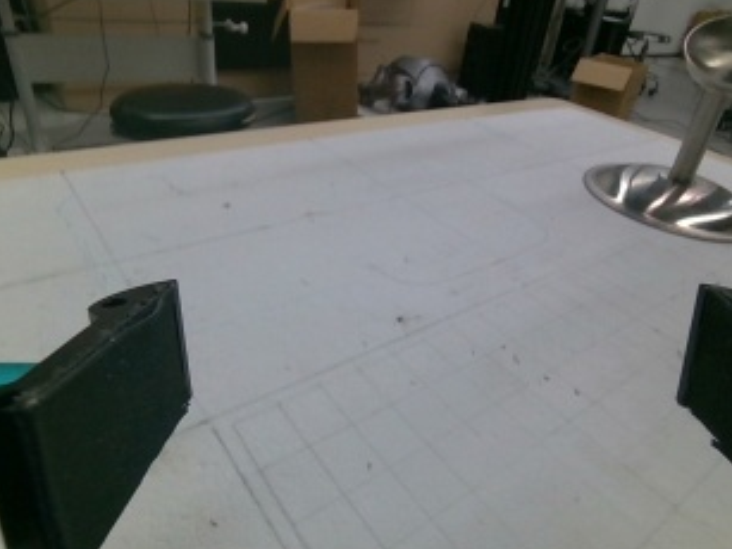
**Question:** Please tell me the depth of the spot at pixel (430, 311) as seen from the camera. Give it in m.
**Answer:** Around 0.272 meters.

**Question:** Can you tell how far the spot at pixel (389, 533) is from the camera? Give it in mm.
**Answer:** Around 169 millimeters.

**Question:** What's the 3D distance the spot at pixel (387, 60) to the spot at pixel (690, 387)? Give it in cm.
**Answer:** Around 318.2 centimeters.

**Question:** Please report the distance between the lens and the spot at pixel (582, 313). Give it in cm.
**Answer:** Around 28.4 centimeters.

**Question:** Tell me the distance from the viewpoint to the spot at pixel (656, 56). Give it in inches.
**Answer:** Around 162.6 inches.

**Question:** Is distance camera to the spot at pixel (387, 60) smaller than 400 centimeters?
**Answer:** Yes.

